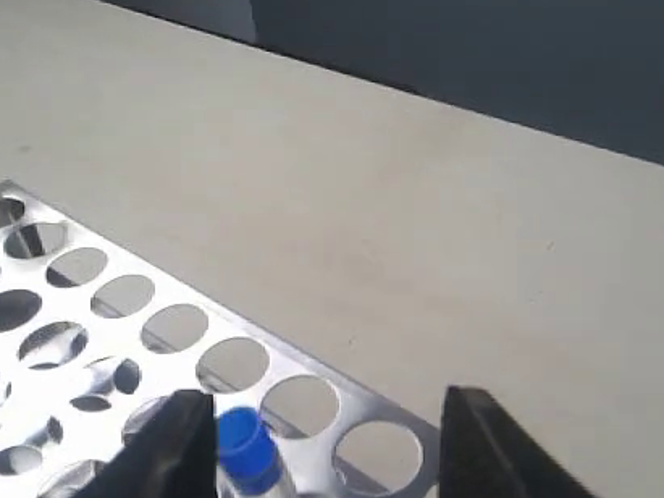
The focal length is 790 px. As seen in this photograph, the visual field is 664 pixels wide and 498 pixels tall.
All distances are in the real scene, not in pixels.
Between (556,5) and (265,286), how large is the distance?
0.516 m

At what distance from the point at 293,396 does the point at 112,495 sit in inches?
5.51

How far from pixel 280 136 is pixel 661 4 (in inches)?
15.43

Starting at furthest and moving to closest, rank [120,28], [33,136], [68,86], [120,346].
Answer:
[120,28] → [68,86] → [33,136] → [120,346]

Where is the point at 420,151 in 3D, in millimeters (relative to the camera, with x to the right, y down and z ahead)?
(54, -59, 478)

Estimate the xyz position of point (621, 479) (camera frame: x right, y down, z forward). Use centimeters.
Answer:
(10.2, 8.1, 28.5)

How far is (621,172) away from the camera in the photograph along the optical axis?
0.442m

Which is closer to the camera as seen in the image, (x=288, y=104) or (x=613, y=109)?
(x=288, y=104)

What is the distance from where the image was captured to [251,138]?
508 millimetres

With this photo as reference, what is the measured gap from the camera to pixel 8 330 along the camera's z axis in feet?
0.820

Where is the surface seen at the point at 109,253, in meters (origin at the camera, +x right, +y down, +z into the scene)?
(-0.077, 0.001, 0.276)

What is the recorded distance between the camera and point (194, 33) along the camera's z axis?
0.660 meters

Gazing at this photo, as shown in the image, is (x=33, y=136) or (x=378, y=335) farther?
(x=33, y=136)

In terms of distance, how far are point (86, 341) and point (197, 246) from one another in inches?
7.01

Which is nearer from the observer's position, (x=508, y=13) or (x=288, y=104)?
(x=288, y=104)

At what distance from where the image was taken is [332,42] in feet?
3.415

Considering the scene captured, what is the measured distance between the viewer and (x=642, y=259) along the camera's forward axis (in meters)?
0.381

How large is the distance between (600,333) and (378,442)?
0.174m

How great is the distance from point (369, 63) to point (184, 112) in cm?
50.6

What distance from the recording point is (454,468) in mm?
109

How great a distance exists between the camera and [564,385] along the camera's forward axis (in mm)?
322

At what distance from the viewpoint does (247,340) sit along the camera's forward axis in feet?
0.763

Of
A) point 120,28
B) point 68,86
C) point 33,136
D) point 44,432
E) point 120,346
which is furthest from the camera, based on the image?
point 120,28
